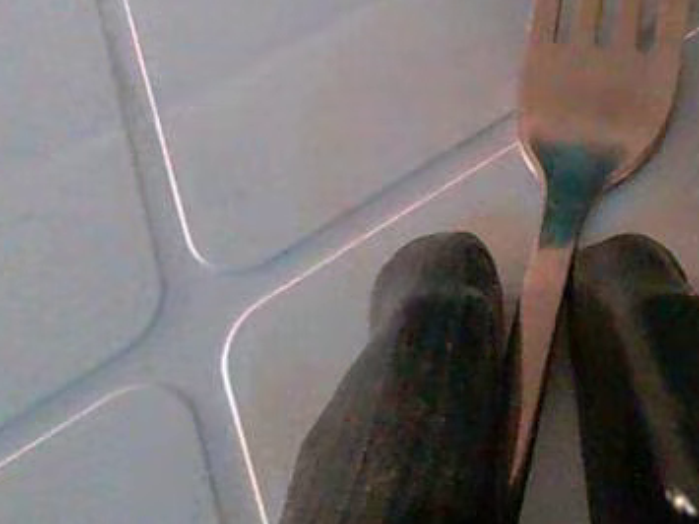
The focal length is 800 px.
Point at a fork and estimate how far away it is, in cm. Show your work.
Location: (595, 83)
Edge pixels: (519, 121), (655, 145)
Size in pixels = √((655 − 519)² + (145 − 121)²) = 138 px
Actual size ≈ 2.0 cm
Distance from the camera = focal length × actual size / size in pixels = 800 × 2.0 / 138 = 11.6 cm
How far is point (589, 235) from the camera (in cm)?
11.1
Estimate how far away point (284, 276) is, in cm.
11.2
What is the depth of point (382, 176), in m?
0.115
